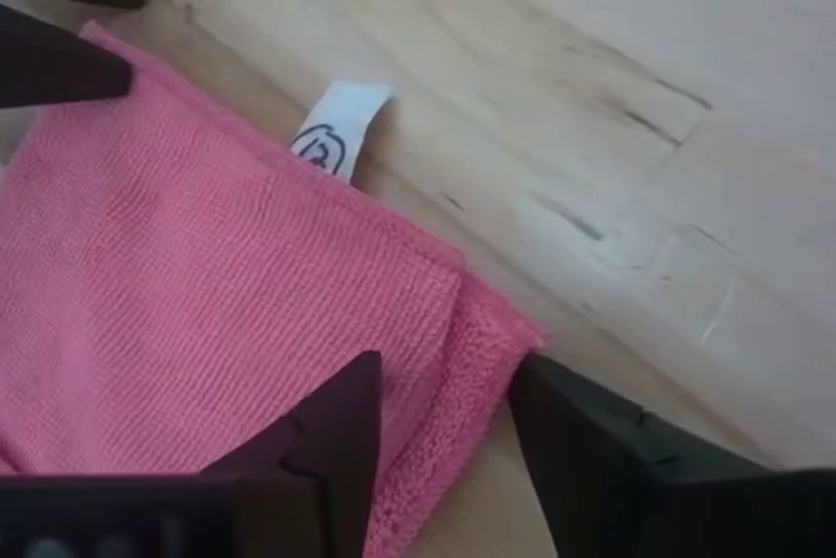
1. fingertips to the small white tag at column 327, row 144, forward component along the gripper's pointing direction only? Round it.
3cm
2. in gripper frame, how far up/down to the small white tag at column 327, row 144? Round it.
4cm up
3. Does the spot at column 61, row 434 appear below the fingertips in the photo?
yep
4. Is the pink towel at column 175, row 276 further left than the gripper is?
yep
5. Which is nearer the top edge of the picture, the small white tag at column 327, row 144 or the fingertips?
the small white tag at column 327, row 144
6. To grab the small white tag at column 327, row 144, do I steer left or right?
left
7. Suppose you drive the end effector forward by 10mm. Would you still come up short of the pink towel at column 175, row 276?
yep
